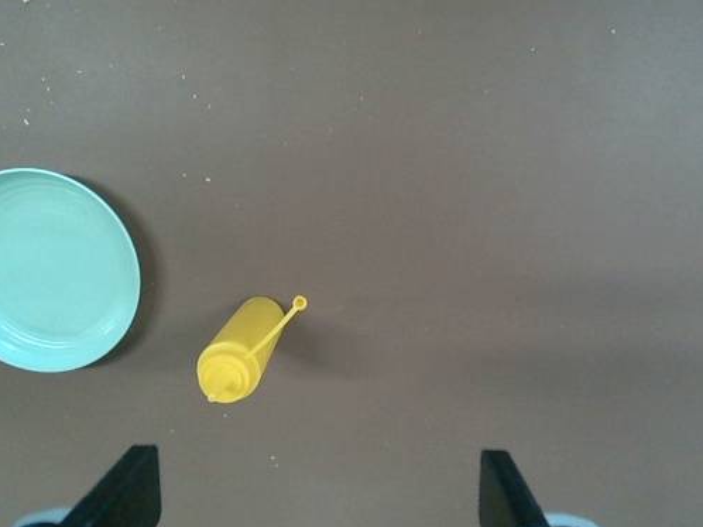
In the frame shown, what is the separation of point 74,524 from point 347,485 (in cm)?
50.0

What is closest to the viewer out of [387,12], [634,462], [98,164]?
[387,12]

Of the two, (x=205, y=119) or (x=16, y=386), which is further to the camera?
(x=16, y=386)

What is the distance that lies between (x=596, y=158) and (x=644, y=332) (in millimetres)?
180

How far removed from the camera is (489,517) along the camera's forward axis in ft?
0.45

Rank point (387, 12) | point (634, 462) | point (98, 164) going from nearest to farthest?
point (387, 12)
point (98, 164)
point (634, 462)

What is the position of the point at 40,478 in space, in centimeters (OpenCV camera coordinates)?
(-33.6, 23.2, 59.2)

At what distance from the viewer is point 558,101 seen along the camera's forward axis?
1.626ft

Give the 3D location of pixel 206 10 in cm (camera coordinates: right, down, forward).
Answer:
(-13.1, -22.8, 49.2)

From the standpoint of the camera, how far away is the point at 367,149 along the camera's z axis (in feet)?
1.68

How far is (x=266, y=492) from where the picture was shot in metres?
0.58

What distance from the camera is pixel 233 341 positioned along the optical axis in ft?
1.34

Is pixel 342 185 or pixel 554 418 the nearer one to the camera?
pixel 342 185

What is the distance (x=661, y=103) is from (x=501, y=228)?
0.598 ft

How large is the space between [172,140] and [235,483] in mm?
360

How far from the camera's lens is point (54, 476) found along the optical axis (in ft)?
1.94

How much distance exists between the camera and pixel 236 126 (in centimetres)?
51.1

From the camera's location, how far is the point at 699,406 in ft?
1.79

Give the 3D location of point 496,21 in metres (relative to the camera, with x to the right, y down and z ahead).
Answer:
(0.130, -0.217, 0.485)

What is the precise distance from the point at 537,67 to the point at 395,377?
0.32 meters

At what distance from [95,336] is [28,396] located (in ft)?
0.36

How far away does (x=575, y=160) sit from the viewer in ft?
1.66
